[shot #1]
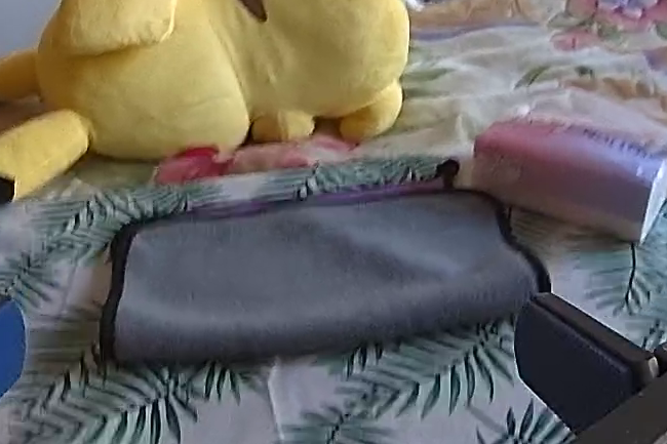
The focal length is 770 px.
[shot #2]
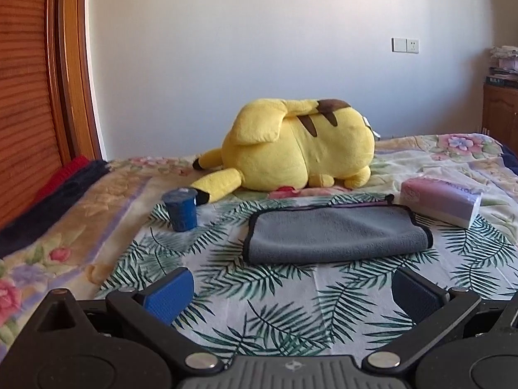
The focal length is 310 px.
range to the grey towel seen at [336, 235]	48.9 cm
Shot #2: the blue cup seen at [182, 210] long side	8.1 cm
